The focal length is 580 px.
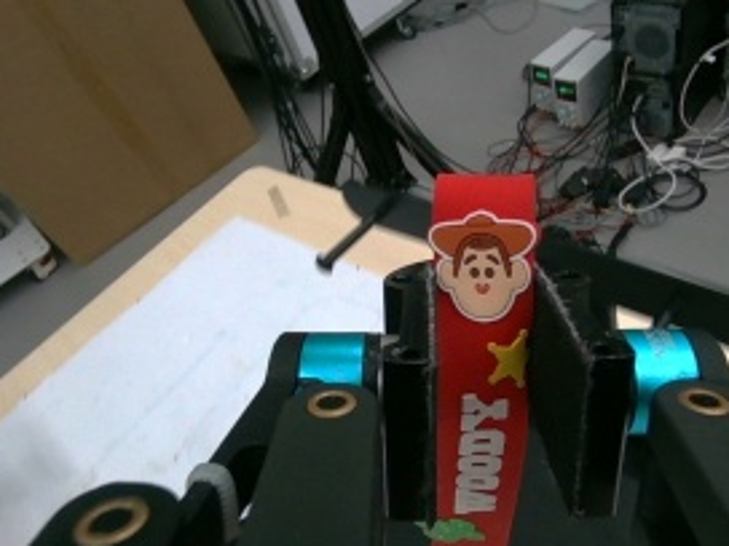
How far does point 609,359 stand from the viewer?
0.070 meters

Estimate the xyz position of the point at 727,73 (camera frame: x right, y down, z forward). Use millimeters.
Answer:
(876, -483, 1332)

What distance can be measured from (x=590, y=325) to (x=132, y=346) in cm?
53.6

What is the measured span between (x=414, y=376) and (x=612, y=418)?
0.026 metres

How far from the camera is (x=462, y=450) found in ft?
0.356

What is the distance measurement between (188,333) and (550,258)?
40.5 centimetres

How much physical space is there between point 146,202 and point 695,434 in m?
2.051

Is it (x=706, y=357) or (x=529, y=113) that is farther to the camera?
(x=529, y=113)

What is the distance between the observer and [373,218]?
264 mm

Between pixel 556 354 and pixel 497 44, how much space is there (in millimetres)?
2115

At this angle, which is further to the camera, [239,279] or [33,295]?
[33,295]

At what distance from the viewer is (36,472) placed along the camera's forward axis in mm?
484

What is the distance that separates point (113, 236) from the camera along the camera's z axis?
1941 mm

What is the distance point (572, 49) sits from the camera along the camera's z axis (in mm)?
1521

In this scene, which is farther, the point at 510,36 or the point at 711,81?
the point at 510,36

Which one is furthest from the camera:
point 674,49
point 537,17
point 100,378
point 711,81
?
point 537,17

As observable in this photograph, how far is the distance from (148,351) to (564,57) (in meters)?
1.371

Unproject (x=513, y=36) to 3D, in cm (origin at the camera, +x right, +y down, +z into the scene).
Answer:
(51.8, -82.0, 199.1)

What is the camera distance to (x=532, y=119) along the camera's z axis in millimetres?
1641

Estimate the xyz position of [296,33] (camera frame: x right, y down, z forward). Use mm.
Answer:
(-218, -788, 1963)

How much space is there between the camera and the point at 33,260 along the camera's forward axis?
1.878m

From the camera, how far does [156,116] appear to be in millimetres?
1875

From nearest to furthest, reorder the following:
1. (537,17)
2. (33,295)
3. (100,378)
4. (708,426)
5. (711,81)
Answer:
(708,426) → (100,378) → (711,81) → (33,295) → (537,17)
